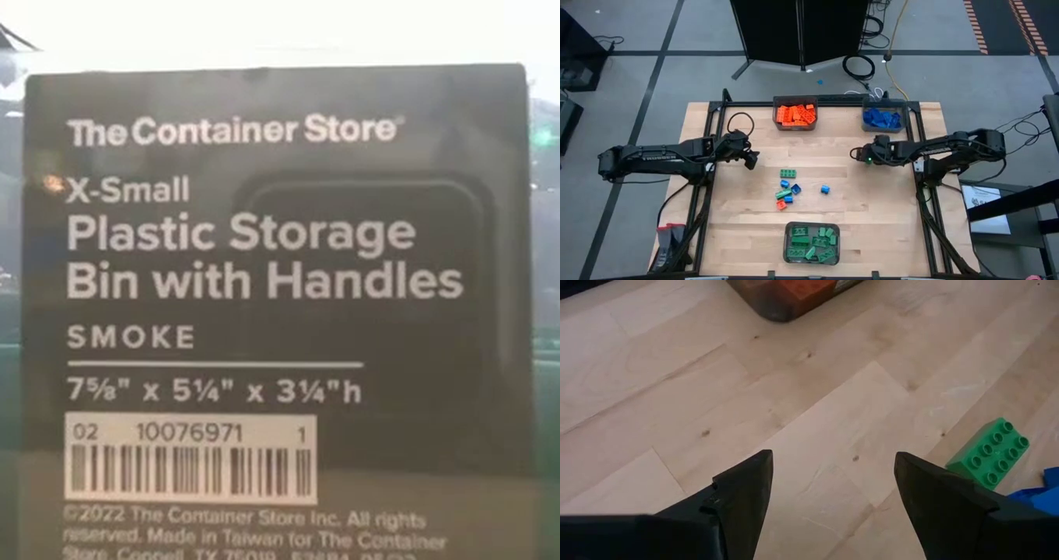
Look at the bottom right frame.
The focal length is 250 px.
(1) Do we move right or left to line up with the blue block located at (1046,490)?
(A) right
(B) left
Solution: (A)
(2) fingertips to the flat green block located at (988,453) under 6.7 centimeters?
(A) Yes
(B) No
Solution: (B)
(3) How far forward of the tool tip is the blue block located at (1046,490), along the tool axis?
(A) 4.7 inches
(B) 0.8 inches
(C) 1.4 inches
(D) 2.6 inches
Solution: (D)
